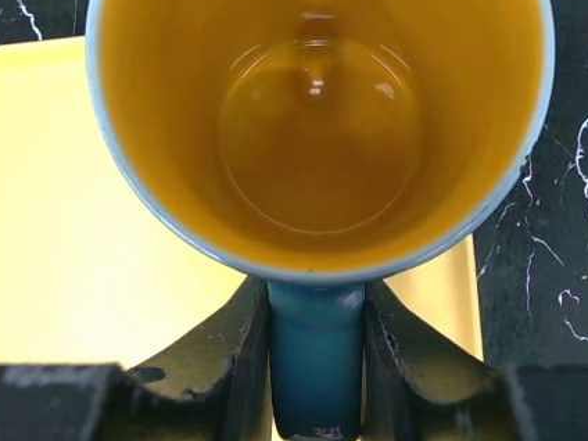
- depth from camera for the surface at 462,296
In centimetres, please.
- 21 cm.
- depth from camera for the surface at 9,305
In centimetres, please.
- 22 cm.
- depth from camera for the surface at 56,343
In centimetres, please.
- 22 cm.
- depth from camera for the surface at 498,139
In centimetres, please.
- 11 cm.
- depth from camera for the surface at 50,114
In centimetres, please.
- 22 cm.
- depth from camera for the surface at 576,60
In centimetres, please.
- 21 cm.
